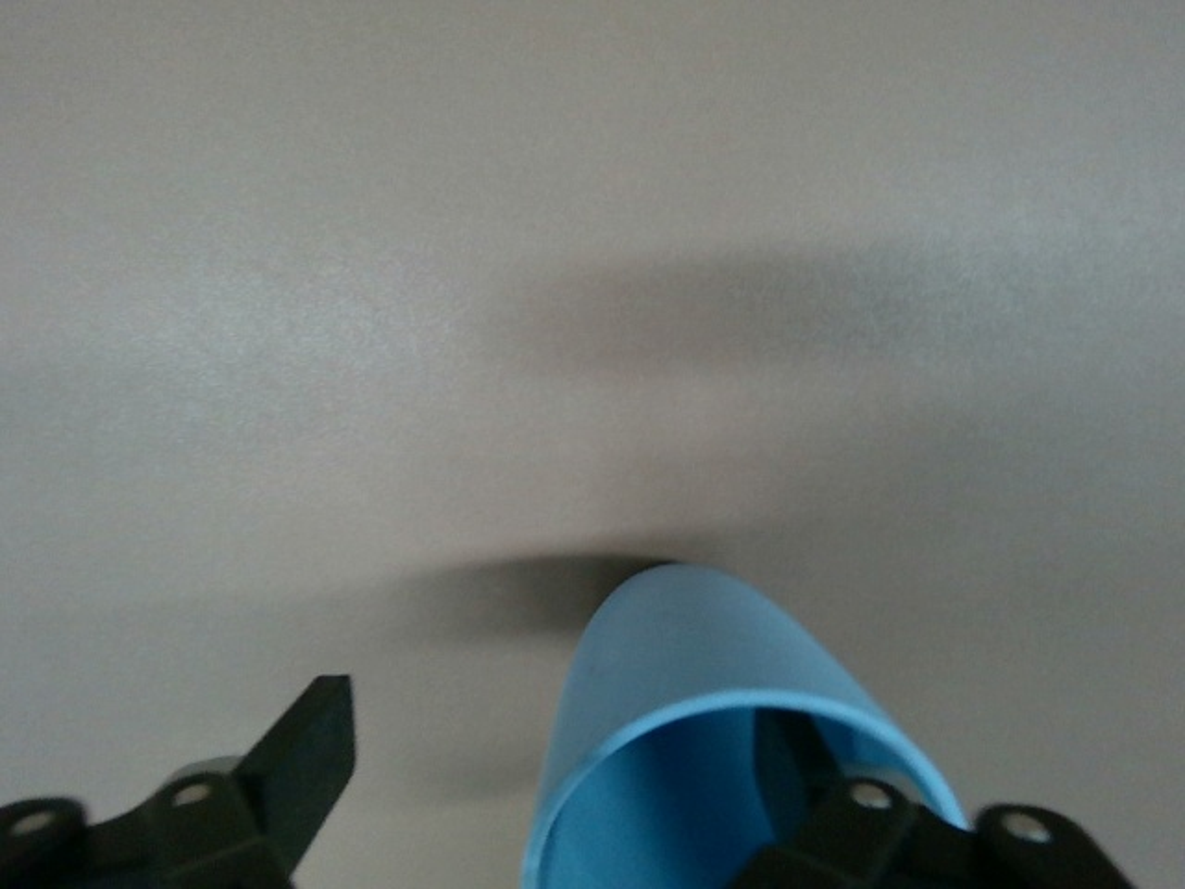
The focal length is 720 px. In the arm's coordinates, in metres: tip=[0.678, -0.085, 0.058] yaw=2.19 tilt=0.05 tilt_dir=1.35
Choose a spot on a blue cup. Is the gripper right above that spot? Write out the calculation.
Blue cup: pixel (648, 804)
Spot straight below the gripper: (553, 723)
Gap right in the picture ≈ 0.022 m
Gap up in the picture ≈ -0.031 m
Picture right, in the arm's axes = (cos(yaw), sin(yaw)) = (cos(2.19), sin(2.19)) = (-0.580, 0.814)
Picture up, in the arm's axes = (-sin(yaw), cos(yaw)) = (-0.814, -0.580)
Move = gap right × picture right + gap up × picture up = 0.022 × (-0.580, 0.814) + (-0.031) × (-0.814, -0.580) = (0.012, 0.036) m
Goal = tip + move = (0.678, -0.085) + (0.012, 0.036) = (0.690, -0.049) m
Distance to move = √(0.012² + 0.036²) = 0.038 m
Lined up (within 0.02 m)? 0.038 ≥ 0.02, so no
